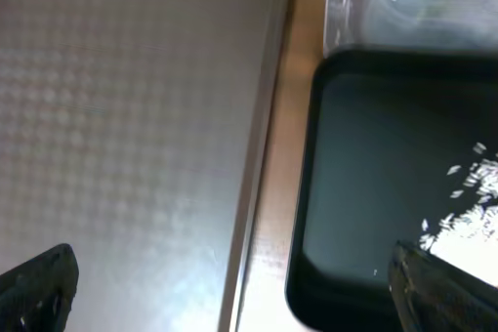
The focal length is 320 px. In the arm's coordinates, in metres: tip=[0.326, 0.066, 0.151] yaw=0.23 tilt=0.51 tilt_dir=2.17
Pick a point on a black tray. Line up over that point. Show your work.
Black tray: at (406, 107)
Going straight down, the gripper lands at: (267, 208)
Error right in the picture ≈ 0.102 m
Error up in the picture ≈ 0.075 m
Picture right, in the arm's axes = (cos(yaw), sin(yaw)) = (cos(0.23), sin(0.23)) = (0.974, 0.228)
Picture up, in the arm's axes = (-sin(yaw), cos(yaw)) = (-0.228, 0.974)
Move = error right × picture right + error up × picture up = 0.102 × (0.974, 0.228) + 0.075 × (-0.228, 0.974) = (0.082, 0.096) m
Goal = tip + move = (0.326, 0.066) + (0.082, 0.096) = (0.408, 0.162) m
Distance to move = √(0.082² + 0.096²) = 0.126 m
Lined up to begin with (within 0.02 m)? 0.126 ≥ 0.02, so no
